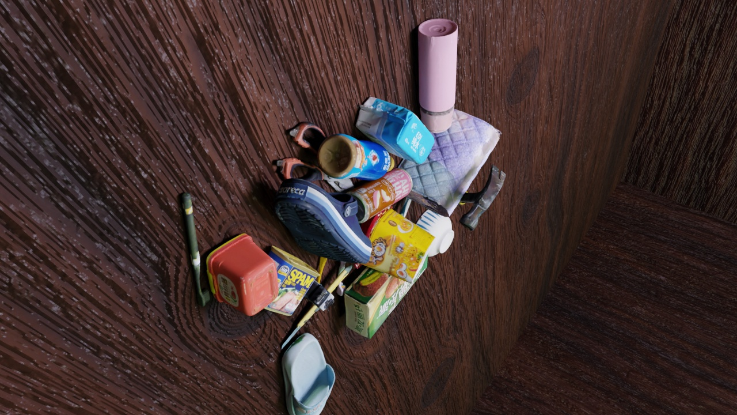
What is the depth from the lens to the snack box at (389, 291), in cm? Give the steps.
Opposite edges: (427, 257), (364, 336)
Physical span across the line of sight ≈ 21.2 cm
Apparent span = sqrt((427 - 364)^2 + (336 - 257)^2) = 101 px
Focal length ≈ 530 px
Depth = focal length * physical span / apparent span = 530 * 21.2 / 101 = 111.2 cm
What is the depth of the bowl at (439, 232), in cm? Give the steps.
Opposite edges: (427, 210), (442, 253)
Physical span across the line of sight ≈ 10.6 cm
Apparent span = sqrt((442 - 427)^2 + (253 - 210)^2) = 46 px
Depth = focal length * physical span / apparent span = 530 * 10.6 / 46 = 122.1 cm
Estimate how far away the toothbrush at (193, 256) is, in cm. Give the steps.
Opposite edges: (185, 192), (205, 305)
Physical span across the line of sight ≈ 14.9 cm
Apparent span = sqrt((205 - 185)^2 + (305 - 192)^2) = 115 px
Depth = focal length * physical span / apparent span = 530 * 14.9 / 115 = 68.7 cm
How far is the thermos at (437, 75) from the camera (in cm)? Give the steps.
Opposite edges: (437, 19), (437, 133)
Physical span across the line of sight ≈ 20.2 cm
Apparent span = 133 - 19 = 114 px
Depth = focal length * physical span / apparent span = 530 * 20.2 / 114 = 93.9 cm
